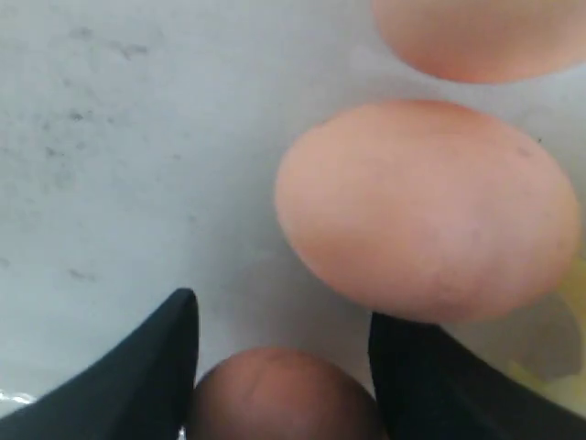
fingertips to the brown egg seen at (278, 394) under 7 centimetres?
yes

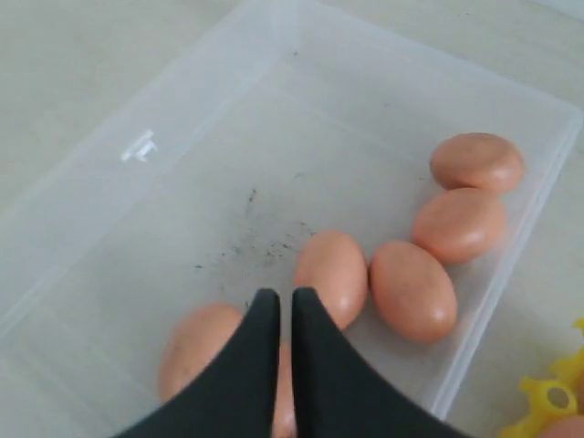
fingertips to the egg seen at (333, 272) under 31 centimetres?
yes

